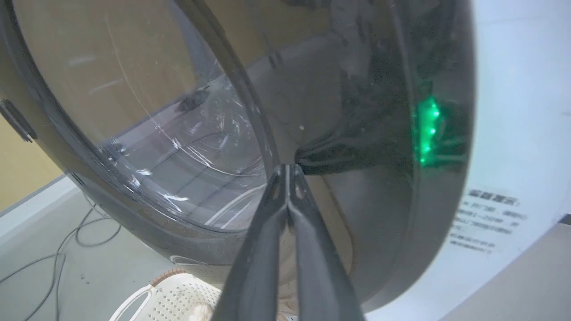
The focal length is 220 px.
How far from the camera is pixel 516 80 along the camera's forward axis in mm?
76

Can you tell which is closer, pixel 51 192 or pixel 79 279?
pixel 79 279

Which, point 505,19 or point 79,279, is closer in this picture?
point 505,19

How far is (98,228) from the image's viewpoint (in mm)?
716

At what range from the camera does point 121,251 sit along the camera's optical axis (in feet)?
2.117

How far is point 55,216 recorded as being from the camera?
771 mm

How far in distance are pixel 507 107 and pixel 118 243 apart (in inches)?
35.10

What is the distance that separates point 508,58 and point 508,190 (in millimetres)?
66

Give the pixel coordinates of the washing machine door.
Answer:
(370, 71)

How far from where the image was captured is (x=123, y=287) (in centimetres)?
56.3

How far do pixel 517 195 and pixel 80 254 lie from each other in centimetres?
96.5

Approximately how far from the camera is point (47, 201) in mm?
810

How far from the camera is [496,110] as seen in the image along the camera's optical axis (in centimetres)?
8.4

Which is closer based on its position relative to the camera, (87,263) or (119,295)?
(119,295)

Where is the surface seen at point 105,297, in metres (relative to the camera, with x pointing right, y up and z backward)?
(-0.469, -0.361, -0.546)

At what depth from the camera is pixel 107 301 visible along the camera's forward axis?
53.9 cm

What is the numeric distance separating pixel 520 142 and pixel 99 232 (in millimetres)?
975

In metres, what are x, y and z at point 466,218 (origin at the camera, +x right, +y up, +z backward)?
(0.102, -0.033, -0.120)
